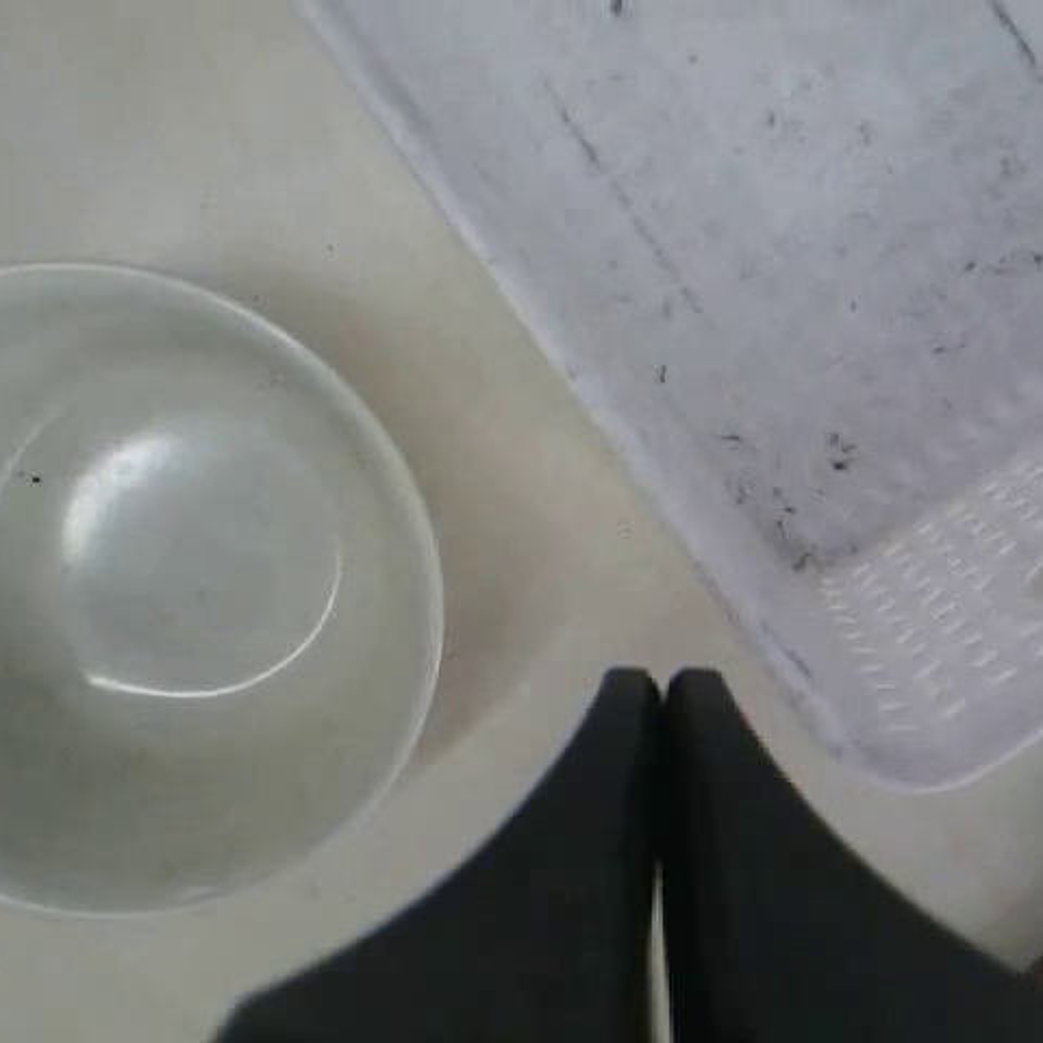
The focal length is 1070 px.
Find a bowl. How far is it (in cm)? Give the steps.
Position in the image: (159, 585)
Endpoints: (192, 287), (192, 902)
Span in pixels = 902 − 287 = 615 px
Physical span ≈ 13.3 cm
Distance from the camera = focal length × physical span / span in pixels = 1070 × 13.3 / 615 = 23.1 cm
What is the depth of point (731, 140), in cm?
24.4
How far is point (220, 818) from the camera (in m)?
0.258
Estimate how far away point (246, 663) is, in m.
0.260
